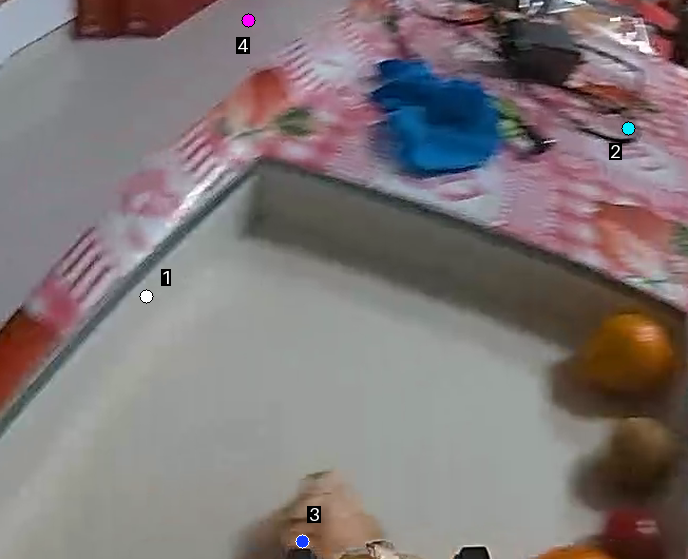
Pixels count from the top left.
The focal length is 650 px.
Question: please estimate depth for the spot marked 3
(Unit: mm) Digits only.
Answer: 160

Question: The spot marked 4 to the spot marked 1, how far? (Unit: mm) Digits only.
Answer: 2181

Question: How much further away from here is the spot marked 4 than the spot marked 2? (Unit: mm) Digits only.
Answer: 1699

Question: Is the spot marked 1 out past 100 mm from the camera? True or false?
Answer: True.

